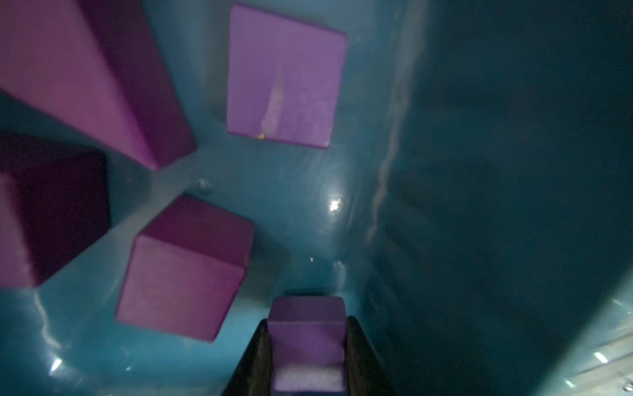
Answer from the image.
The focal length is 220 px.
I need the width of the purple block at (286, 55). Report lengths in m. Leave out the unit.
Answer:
0.029
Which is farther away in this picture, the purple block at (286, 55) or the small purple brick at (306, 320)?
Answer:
small purple brick
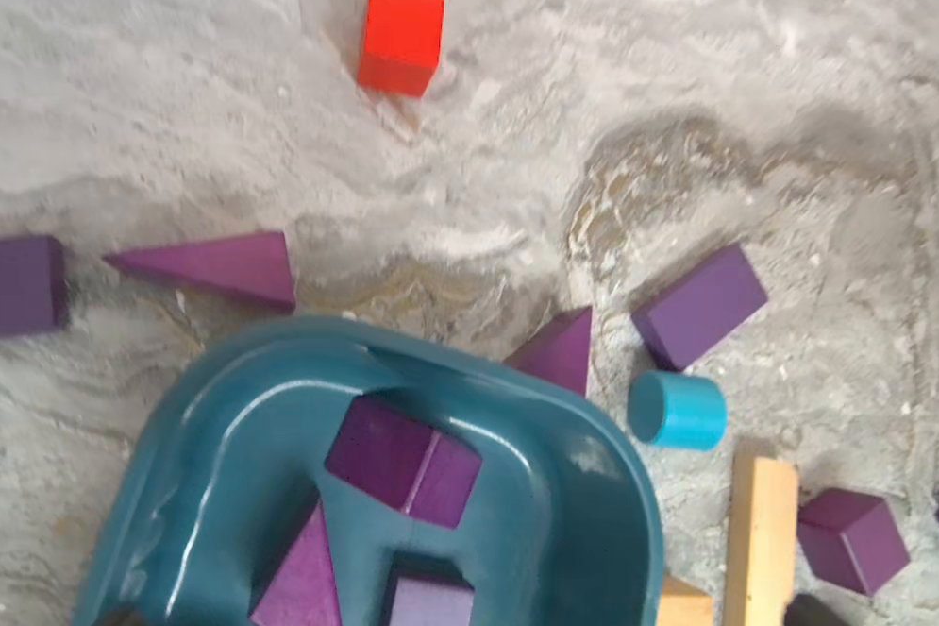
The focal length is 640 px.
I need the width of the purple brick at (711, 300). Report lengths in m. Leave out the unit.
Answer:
0.032
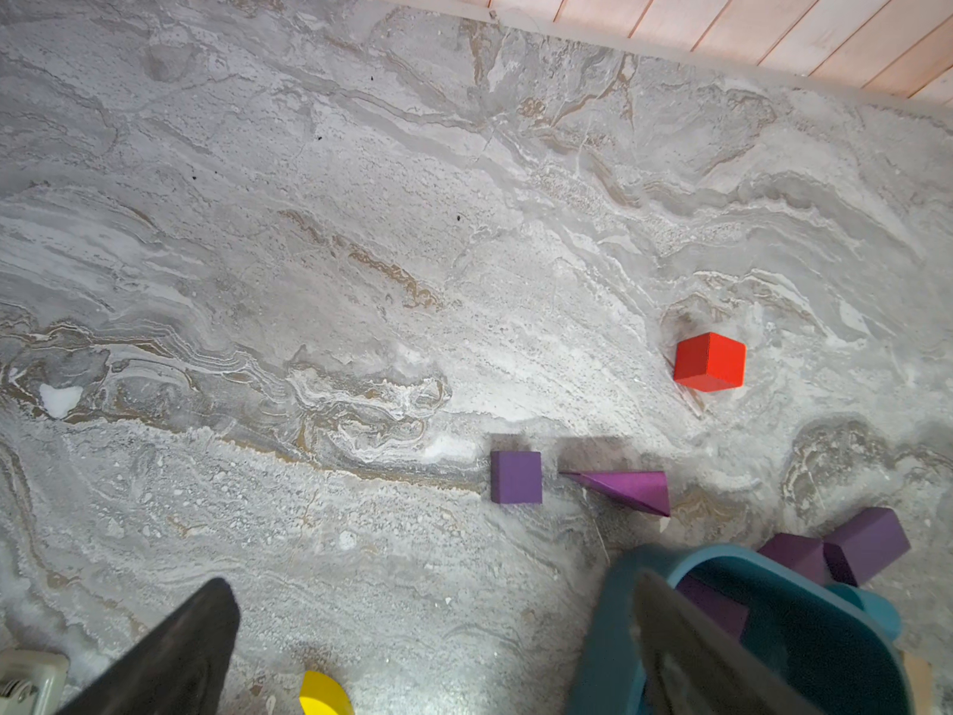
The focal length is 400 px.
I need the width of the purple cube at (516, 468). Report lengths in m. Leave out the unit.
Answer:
0.031
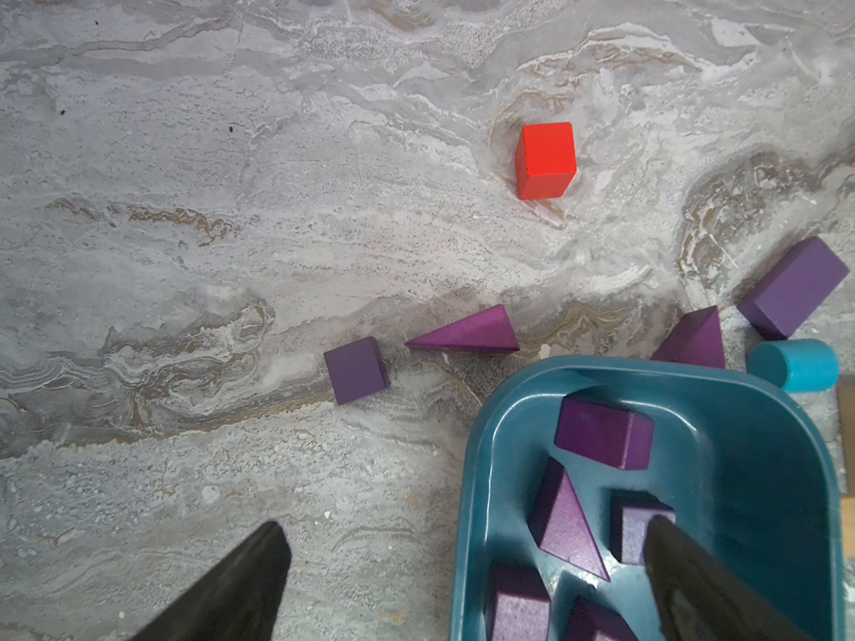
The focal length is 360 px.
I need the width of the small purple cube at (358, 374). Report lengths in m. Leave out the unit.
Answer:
0.031
